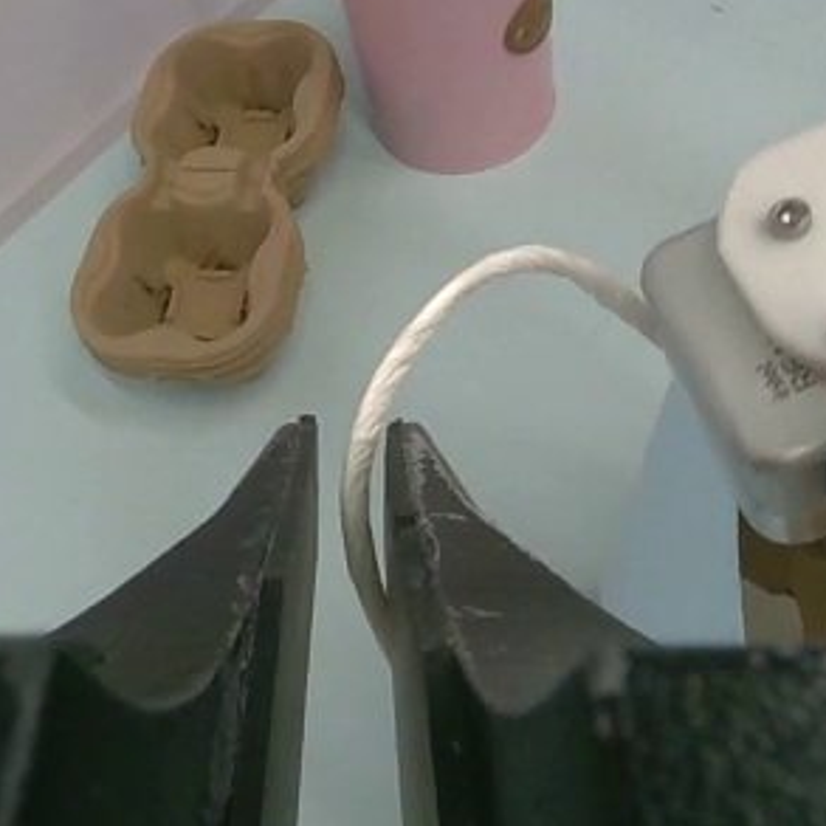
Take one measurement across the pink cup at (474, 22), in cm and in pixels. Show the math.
True size ~ 9.9 cm
Edge pixels: (358, 54), (551, 2)
Size in the image = sqrt((551 - 358)**2 + (54 - 2)**2) = 200 px
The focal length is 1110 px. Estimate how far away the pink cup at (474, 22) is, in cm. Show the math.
Depth = focal length * true size / size in the image = 1110 * 9.9 / 200 = 54.9 cm
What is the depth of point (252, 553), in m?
0.10
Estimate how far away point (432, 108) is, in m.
0.57
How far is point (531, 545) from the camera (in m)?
0.48
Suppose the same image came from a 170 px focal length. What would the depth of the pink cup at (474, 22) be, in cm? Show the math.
Depth = focal length * true size / size in the image = 170 * 9.9 / 200 = 8.4 cm
